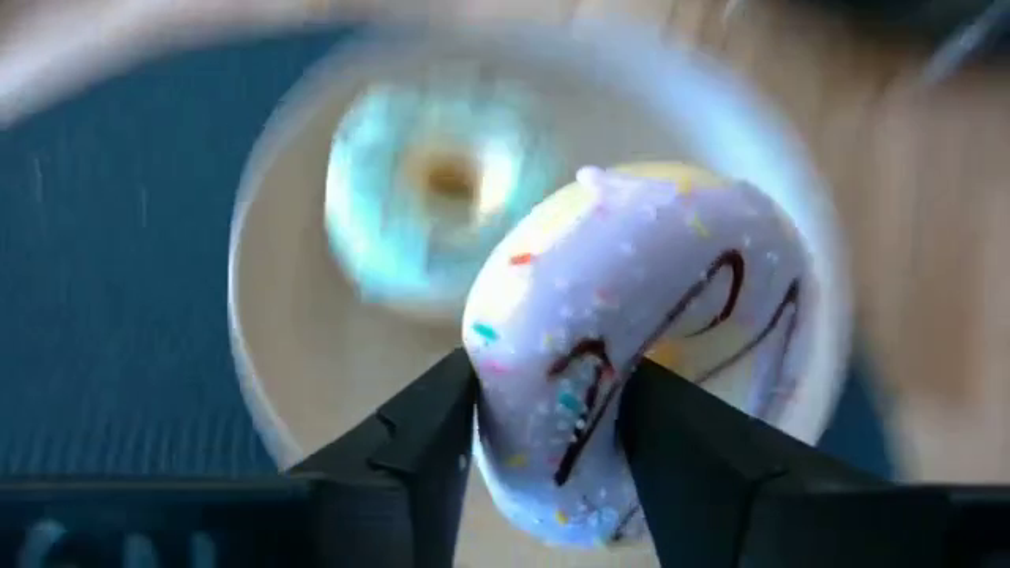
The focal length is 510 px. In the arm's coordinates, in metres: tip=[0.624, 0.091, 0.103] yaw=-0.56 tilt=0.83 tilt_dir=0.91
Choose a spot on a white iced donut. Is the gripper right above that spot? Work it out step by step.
White iced donut: pixel (632, 316)
Going straight down, the gripper lands at: (556, 377)
Error right in the image ≈ 0.008 m
Error up in the image ≈ 0.001 m
Image right, in the arm's axes = (cos(yaw), sin(yaw)) = (cos(-0.56), sin(-0.56)) = (0.847, -0.531)
Image up, in the arm's axes = (-sin(yaw), cos(yaw)) = (0.531, 0.847)
Move = error right × image right + error up × image up = 0.008 × (0.847, -0.531) + 0.001 × (0.531, 0.847) = (0.007, -0.003) m
Target = tip + move = (0.624, 0.091) + (0.007, -0.003) = (0.631, 0.088) m
Distance to move = √(0.007² + (-0.003)²) = 0.008 m
Lined up (within 0.02 m)? 0.008 < 0.02, so yes
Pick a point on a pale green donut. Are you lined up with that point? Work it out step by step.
Pale green donut: pixel (414, 198)
Going straight down, the gripper lands at: (556, 377)
Error right in the image ≈ -0.037 m
Error up in the image ≈ 0.064 m
Image right, in the arm's axes = (cos(yaw), sin(yaw)) = (cos(-0.56), sin(-0.56)) = (0.847, -0.531)
Image up, in the arm's axes = (-sin(yaw), cos(yaw)) = (0.531, 0.847)
Move = error right × image right + error up × image up = -0.037 × (0.847, -0.531) + 0.064 × (0.531, 0.847) = (0.003, 0.074) m
Target = tip + move = (0.624, 0.091) + (0.003, 0.074) = (0.627, 0.165) m
Distance to move = √(0.003² + 0.074²) = 0.074 m
Lined up (within 0.02 m)? 0.074 ≥ 0.02, so no
